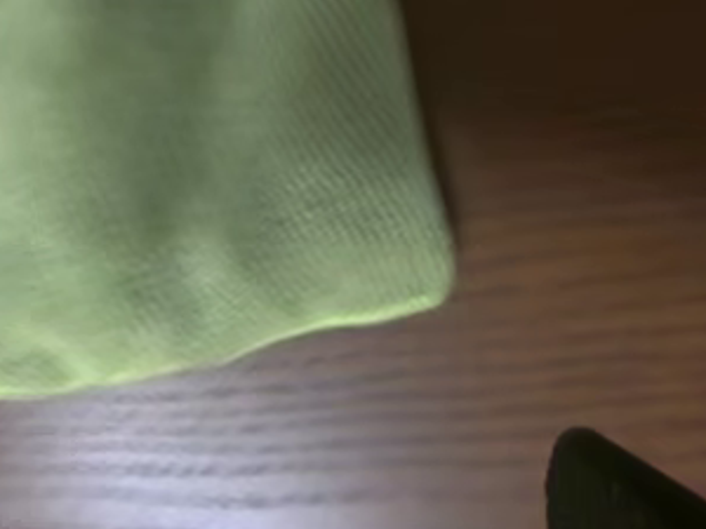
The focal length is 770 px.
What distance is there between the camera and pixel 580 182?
155mm

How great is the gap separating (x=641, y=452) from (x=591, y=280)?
3.7 centimetres

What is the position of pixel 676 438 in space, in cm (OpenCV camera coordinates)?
(6.4, 3.5, 16.5)

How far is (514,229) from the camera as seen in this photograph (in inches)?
6.20

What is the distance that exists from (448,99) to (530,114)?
0.63 inches

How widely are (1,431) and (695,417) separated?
149 mm

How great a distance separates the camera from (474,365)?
16.3 cm

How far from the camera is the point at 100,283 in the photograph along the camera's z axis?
154mm

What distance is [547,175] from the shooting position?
0.509ft

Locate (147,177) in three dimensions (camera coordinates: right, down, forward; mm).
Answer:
(-42, -18, 151)

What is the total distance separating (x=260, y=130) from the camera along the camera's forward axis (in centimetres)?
15.4

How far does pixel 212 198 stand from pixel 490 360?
66 mm

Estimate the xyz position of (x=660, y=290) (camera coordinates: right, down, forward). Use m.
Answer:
(0.059, 0.005, 0.159)

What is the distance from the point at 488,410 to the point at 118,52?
105mm

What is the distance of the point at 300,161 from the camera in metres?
0.155

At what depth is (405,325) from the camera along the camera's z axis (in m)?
0.162

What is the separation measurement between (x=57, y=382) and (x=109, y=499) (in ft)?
0.099

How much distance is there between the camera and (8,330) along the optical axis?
15.7cm
